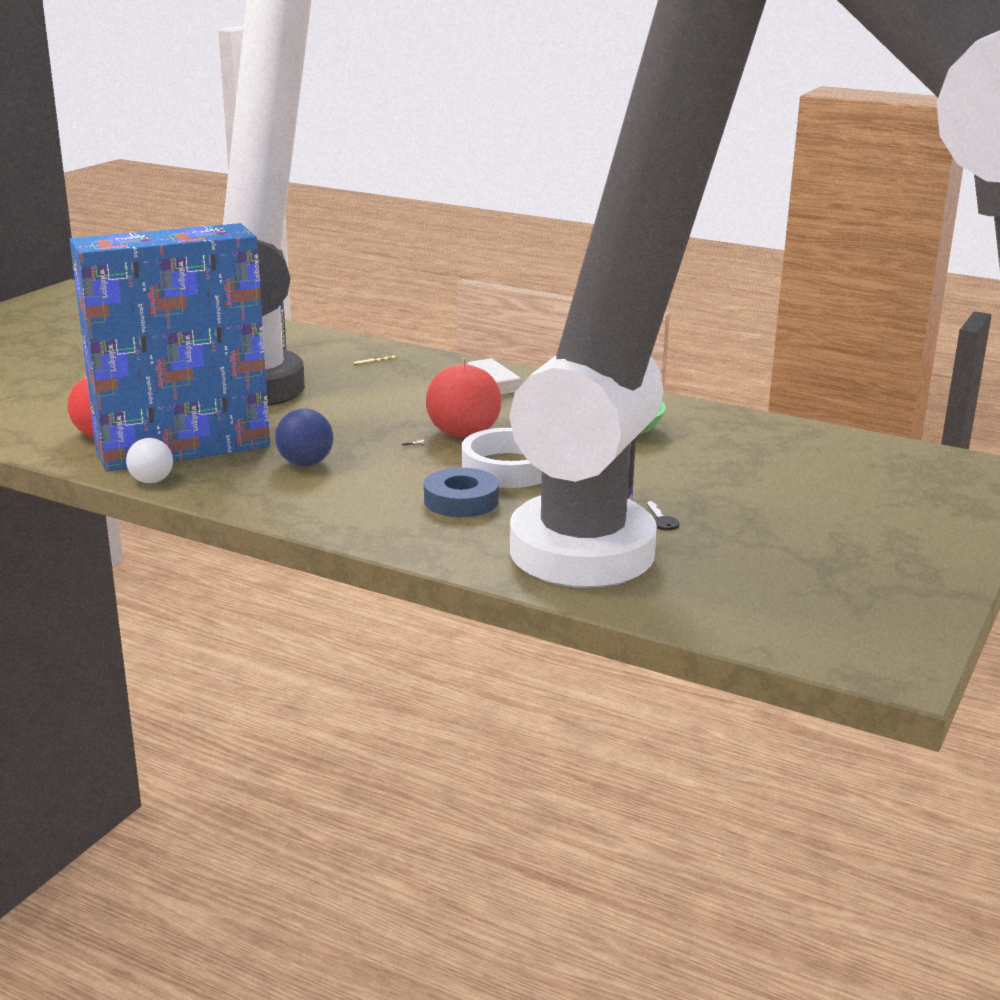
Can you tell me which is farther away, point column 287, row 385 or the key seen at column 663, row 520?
point column 287, row 385
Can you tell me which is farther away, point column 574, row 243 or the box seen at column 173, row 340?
point column 574, row 243
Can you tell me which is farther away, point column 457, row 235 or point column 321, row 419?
point column 457, row 235
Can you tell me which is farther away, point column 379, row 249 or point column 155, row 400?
point column 379, row 249
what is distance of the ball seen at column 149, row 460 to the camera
1.28m
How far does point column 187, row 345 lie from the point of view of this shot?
1.31m
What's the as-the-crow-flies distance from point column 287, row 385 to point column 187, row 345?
0.20m
